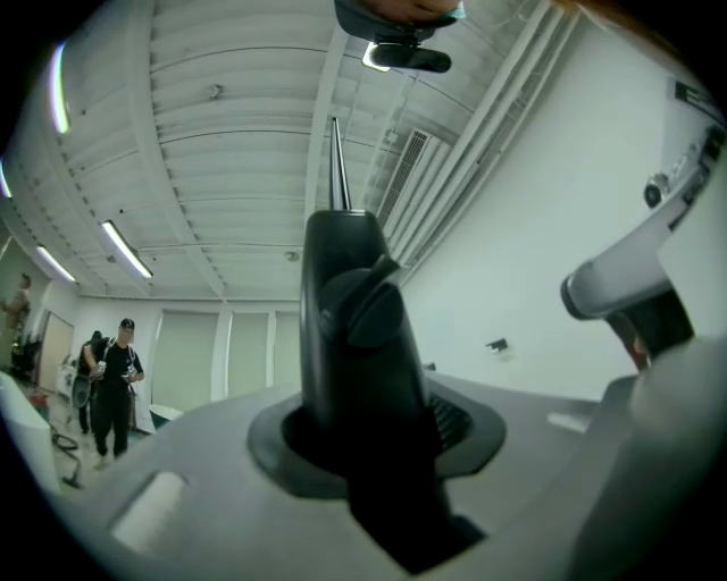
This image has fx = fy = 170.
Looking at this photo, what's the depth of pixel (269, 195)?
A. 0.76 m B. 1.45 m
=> B
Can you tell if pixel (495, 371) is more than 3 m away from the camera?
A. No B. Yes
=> A
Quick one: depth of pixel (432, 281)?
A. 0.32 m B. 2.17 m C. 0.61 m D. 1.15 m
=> B
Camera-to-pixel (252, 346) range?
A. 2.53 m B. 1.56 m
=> A
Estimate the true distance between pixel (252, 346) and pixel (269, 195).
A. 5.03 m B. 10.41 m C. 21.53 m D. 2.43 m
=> D
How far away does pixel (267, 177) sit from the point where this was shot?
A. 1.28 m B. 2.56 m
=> A
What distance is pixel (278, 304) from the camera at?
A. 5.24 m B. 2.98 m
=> B
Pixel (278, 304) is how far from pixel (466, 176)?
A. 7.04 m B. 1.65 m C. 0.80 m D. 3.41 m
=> D
